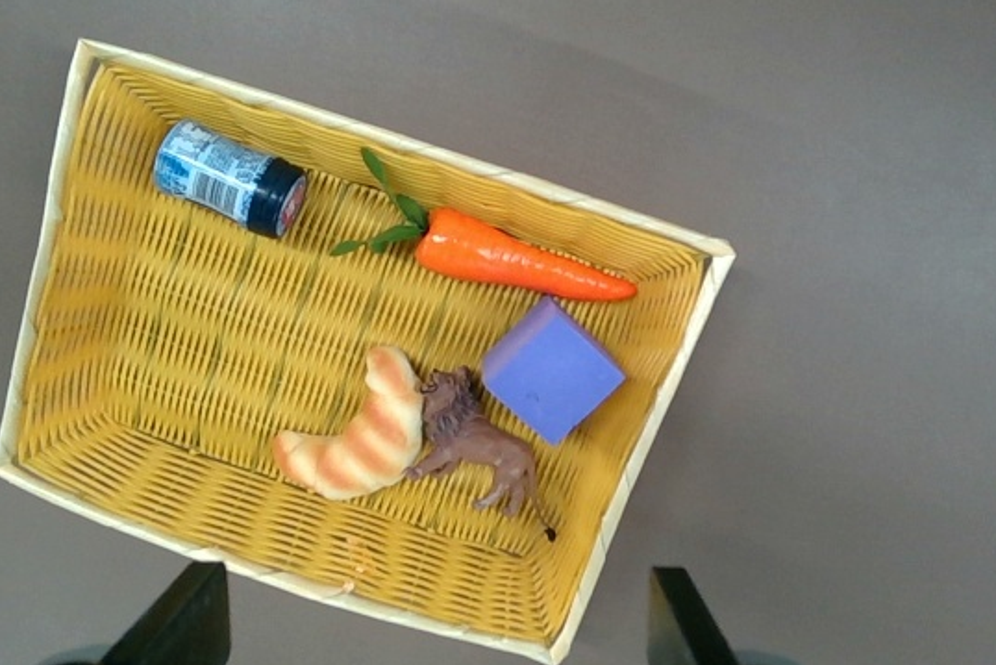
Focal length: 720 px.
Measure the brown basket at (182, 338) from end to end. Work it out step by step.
True span: about 37.9 cm
Endpoints: (37, 264), (641, 458)
Apparent span = sqrt((641 - 37)^2 + (458 - 264)^2) = 634 px
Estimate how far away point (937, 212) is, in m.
0.465
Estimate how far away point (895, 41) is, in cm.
44.7
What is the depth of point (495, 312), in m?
0.482
